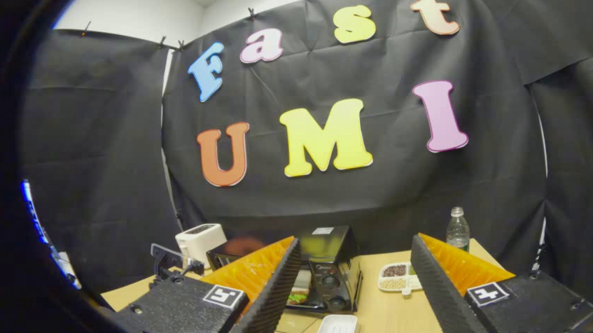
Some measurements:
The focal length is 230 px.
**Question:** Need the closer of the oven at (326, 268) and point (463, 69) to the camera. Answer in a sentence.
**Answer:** Of the oven at (326, 268) and point (463, 69), the one in front from the camera's view is the oven at (326, 268).

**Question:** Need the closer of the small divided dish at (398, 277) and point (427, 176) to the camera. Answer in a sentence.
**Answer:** Of the small divided dish at (398, 277) and point (427, 176), the one in front from the camera's view is the small divided dish at (398, 277).

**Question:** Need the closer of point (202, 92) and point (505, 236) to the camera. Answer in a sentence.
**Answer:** Of point (202, 92) and point (505, 236), the one in front from the camera's view is point (505, 236).

